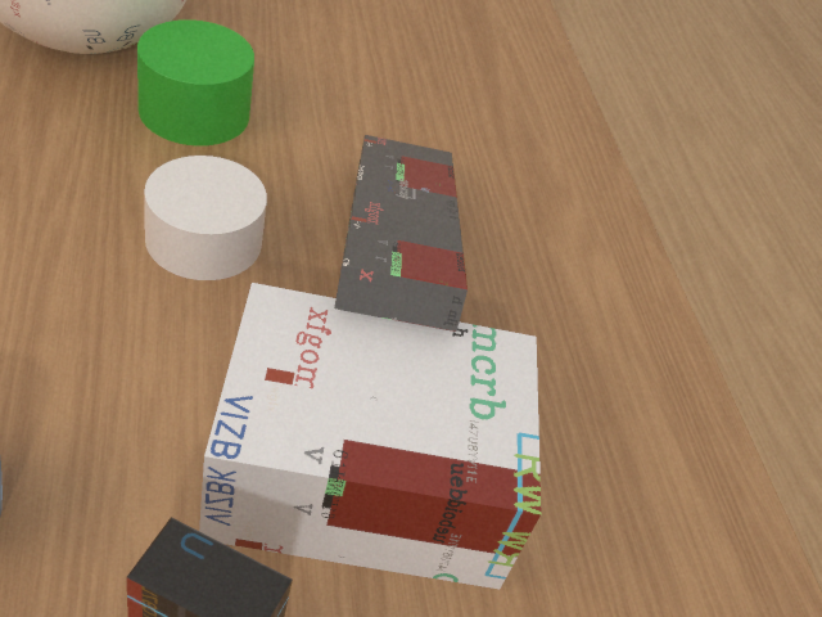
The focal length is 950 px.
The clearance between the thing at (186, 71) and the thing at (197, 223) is 4 centimetres.
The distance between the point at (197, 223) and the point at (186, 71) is 10 centimetres.
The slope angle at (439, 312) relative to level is 71°.
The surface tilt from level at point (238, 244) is 90°.
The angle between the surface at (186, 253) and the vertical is 0°.
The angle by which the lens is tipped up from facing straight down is 45°.
